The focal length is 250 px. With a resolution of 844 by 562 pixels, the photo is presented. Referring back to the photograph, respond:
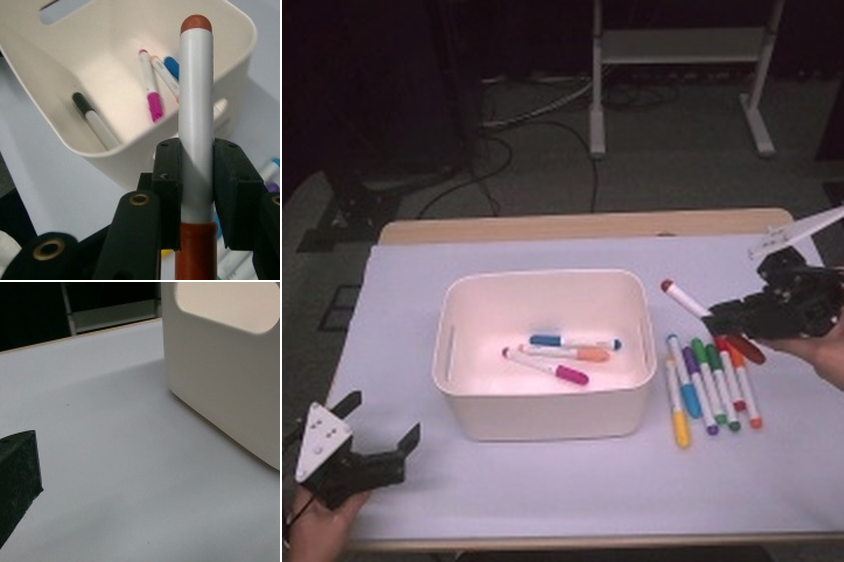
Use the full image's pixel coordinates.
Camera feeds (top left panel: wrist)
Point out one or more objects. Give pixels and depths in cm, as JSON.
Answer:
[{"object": "red marker", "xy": [195, 105], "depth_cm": 10.0}]

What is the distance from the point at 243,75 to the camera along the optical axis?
0.199 metres

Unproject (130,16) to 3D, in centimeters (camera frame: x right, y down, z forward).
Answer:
(-1.4, -18.4, 38.3)

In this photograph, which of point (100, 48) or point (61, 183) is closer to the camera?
point (61, 183)

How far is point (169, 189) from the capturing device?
73 millimetres

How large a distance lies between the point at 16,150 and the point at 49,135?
0.050 metres

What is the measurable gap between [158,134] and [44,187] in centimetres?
22.0

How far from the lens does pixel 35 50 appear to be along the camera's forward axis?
1.152 feet

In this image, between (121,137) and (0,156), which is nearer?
(121,137)

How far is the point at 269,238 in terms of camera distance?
0.193 ft

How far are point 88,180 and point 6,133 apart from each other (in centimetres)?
15.9

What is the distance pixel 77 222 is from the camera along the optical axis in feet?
1.032

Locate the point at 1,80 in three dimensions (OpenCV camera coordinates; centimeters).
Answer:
(-22.9, -9.9, 45.4)

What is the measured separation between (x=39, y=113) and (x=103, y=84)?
106mm

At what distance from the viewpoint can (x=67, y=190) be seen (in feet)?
1.104

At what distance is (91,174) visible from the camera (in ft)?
1.110

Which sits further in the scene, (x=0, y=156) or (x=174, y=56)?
(x=0, y=156)

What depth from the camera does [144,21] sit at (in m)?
0.381
